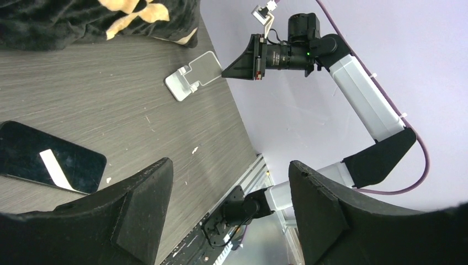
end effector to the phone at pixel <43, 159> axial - 11 cm.
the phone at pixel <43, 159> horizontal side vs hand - Left.
